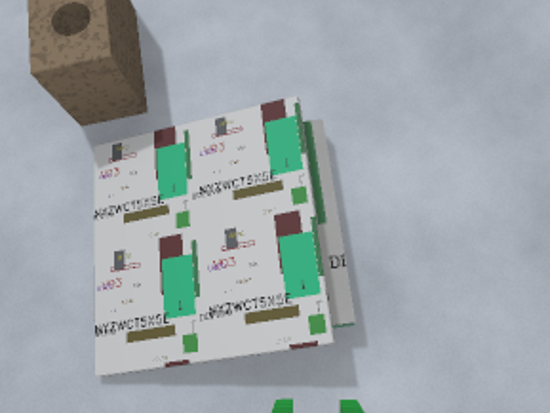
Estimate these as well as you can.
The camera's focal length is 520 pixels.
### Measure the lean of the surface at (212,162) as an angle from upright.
79 deg

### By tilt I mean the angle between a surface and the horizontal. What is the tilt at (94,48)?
1 deg

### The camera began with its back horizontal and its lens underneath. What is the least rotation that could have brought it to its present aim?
19 deg

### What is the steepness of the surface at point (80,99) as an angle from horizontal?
90 deg

